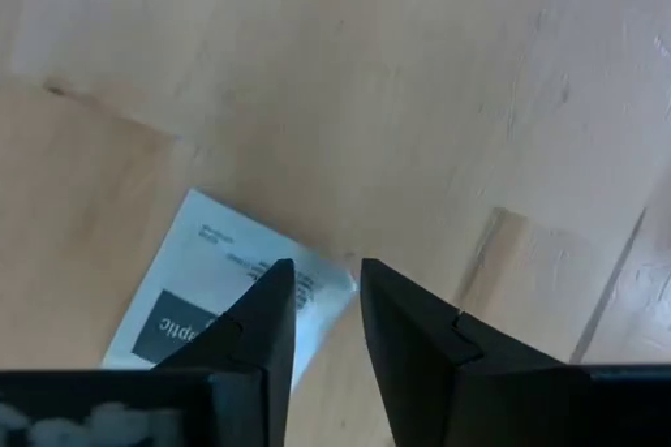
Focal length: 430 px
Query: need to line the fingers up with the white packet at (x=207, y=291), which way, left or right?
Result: left
